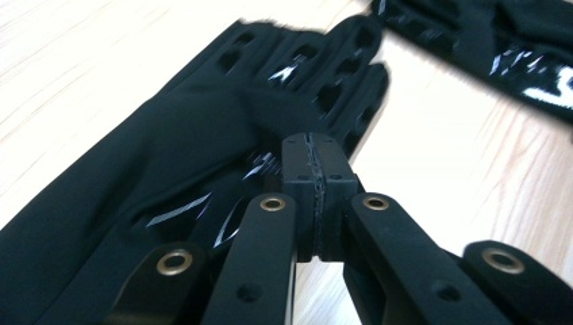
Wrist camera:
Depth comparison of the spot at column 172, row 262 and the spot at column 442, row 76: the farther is the spot at column 442, row 76.
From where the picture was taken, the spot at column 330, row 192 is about 0.084 m away.
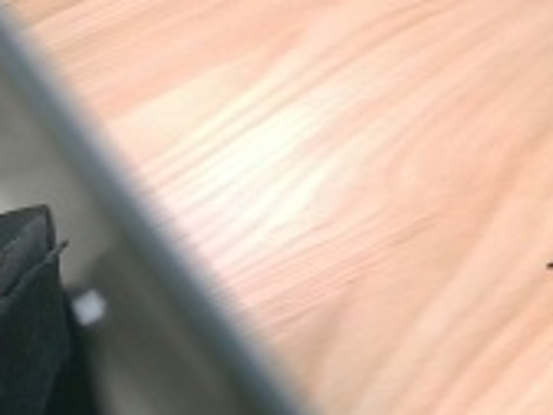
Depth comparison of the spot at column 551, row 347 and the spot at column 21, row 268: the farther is the spot at column 551, row 347.
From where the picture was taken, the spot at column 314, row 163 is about 0.261 m away.
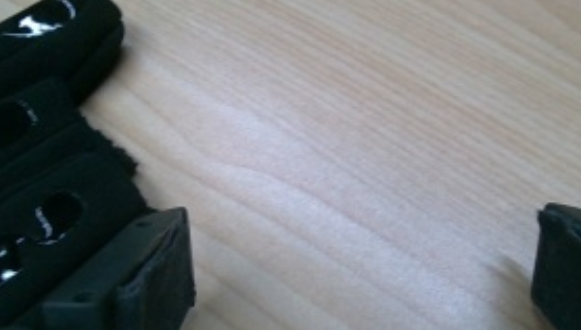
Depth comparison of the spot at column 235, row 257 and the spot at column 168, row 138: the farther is the spot at column 168, row 138.
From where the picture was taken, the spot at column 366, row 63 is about 0.143 m away.
